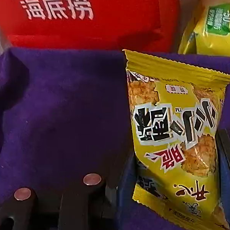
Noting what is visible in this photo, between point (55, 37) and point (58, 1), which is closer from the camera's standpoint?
point (58, 1)

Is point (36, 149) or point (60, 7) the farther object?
point (36, 149)

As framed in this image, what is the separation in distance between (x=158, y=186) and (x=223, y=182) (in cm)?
2.7

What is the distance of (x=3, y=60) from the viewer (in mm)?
284

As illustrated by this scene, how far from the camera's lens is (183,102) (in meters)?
0.093

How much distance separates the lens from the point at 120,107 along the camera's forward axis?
23.9 centimetres

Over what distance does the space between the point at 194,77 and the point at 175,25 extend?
6.89 inches

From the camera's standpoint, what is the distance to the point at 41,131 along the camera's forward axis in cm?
25.2

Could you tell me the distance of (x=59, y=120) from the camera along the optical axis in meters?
0.253

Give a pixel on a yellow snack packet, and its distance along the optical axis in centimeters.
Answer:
[176, 132], 9.2 centimeters

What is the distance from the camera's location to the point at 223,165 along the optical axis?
89mm

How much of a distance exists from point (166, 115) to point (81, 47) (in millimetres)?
188

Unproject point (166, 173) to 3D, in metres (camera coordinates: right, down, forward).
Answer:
(0.020, 0.024, 0.093)

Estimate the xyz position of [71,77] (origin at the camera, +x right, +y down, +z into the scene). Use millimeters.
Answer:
(-52, -42, 270)

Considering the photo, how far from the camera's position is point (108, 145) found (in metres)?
0.223

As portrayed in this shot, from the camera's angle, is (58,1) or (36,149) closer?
(58,1)

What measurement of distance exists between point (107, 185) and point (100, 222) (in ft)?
0.046

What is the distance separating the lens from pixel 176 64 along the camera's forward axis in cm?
9.5
